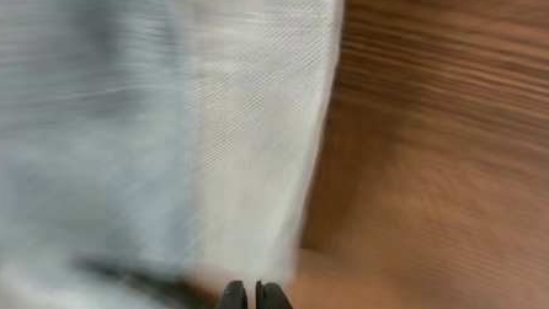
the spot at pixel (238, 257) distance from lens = 14.7 cm
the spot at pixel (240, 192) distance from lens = 14.1 cm
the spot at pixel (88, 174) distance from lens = 15.4 cm
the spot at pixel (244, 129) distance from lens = 13.7 cm
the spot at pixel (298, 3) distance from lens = 11.9 cm
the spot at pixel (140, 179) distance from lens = 14.8 cm
